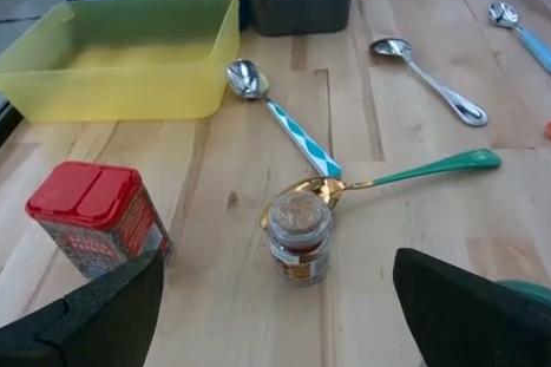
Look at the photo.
Cropping away the upper part of the picture bit by bit, which of the teal handle at (x=476, y=159) or the small spice jar at (x=301, y=222) is the last to remain?
the small spice jar
Using screen coordinates where y increases downward, is the dy needed to move a cursor from the small spice jar at (x=301, y=222) to the teal handle at (x=476, y=159) negative or positive?
negative
Seen from the wrist camera, should the robot steer its gripper left or right to approach the teal handle at (x=476, y=159)?
right
Suppose the small spice jar at (x=301, y=222) is dragged straight away from the teal handle at (x=476, y=159). Which way does it move in the camera's view, right or left?
left
Suppose the small spice jar at (x=301, y=222) slid a tiny bit right within the picture. Would its on-screen distance from the lid at (x=80, y=198) grow?
yes
Judging by the camera image, is 'the gripper is not to the right of the lid at (x=80, y=198)' false or true?
false
